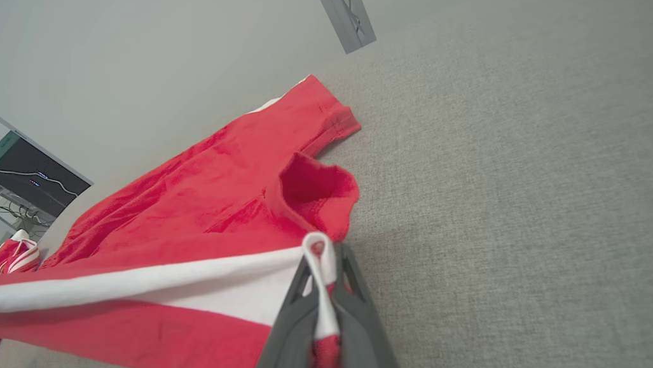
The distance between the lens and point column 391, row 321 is 136 mm.
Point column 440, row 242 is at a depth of 152 mm.
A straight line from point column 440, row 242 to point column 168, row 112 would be 833 mm long.
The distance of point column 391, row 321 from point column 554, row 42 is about 215 mm.
